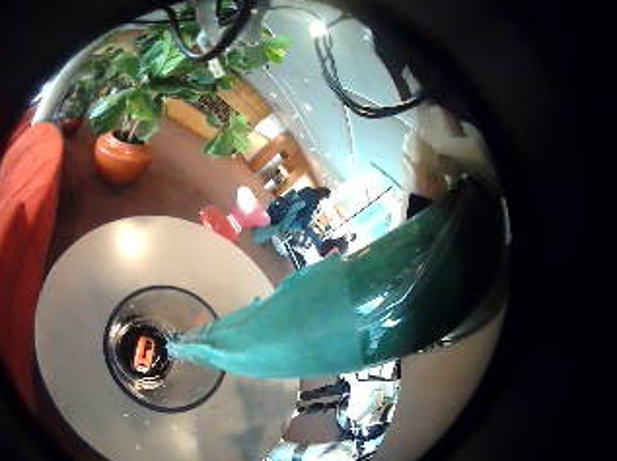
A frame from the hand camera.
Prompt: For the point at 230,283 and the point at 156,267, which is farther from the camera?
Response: The point at 230,283

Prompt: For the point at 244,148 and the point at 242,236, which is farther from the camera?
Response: The point at 242,236

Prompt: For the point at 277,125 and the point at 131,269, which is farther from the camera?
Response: The point at 277,125

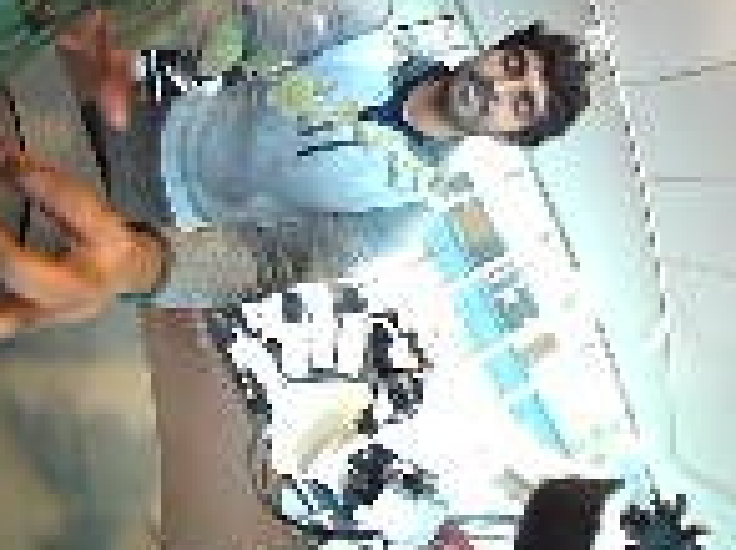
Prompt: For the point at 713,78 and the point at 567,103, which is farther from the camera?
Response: The point at 713,78

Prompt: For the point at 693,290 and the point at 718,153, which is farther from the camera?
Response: The point at 693,290

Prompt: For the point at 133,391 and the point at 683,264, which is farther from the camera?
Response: The point at 683,264

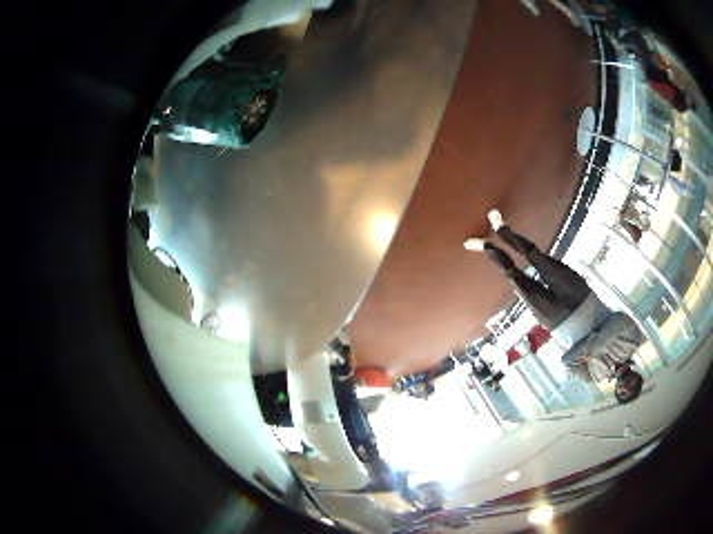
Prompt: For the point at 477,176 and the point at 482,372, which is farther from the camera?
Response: The point at 482,372

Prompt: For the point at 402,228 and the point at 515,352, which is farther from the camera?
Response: The point at 515,352

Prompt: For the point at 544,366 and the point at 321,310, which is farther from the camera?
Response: The point at 544,366

